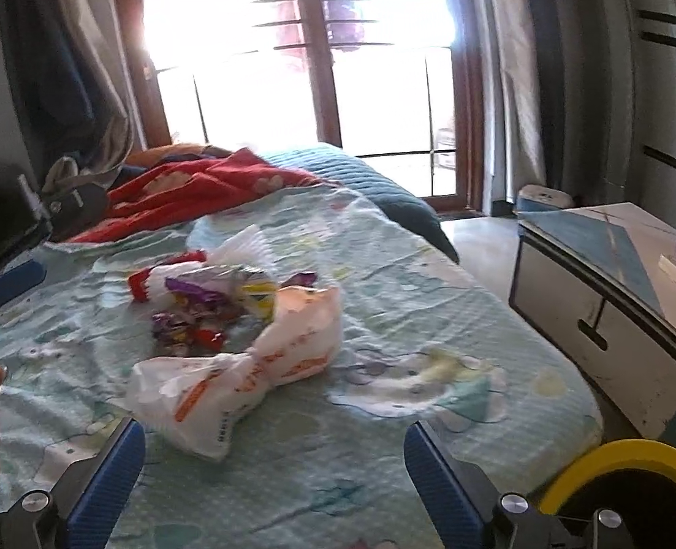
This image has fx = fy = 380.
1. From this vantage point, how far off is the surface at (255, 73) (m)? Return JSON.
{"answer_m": 1.60}
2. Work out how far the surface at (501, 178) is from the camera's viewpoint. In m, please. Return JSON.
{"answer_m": 1.96}
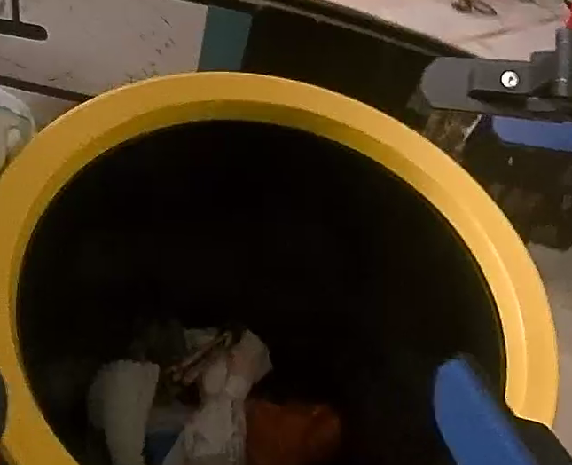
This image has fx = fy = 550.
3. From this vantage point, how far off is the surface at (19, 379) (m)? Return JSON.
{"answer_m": 0.17}
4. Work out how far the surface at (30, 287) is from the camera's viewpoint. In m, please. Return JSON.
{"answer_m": 0.22}
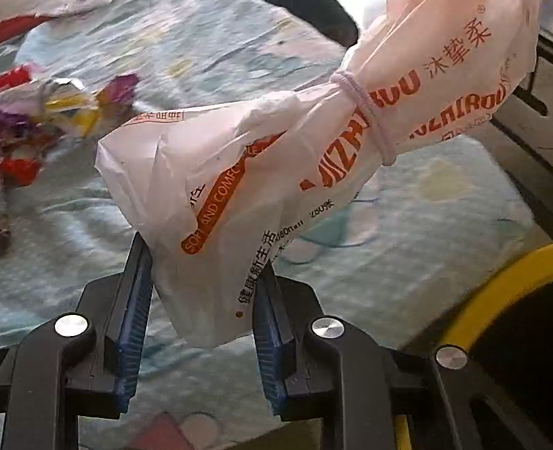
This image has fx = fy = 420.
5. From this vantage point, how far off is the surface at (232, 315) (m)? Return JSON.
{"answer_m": 0.11}
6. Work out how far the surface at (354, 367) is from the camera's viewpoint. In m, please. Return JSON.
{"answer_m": 0.07}
